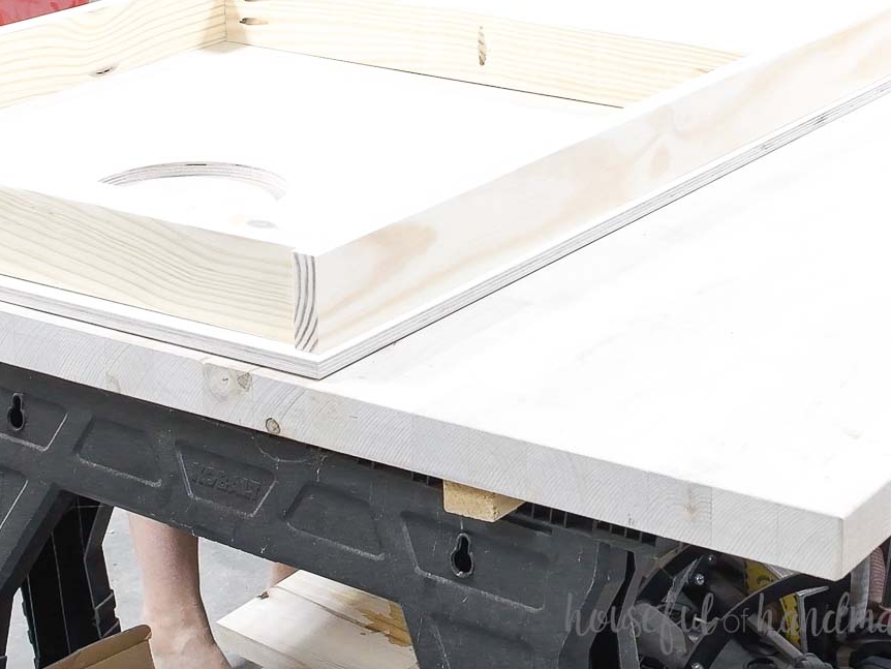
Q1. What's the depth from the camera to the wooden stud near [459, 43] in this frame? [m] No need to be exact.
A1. 2.2 m.

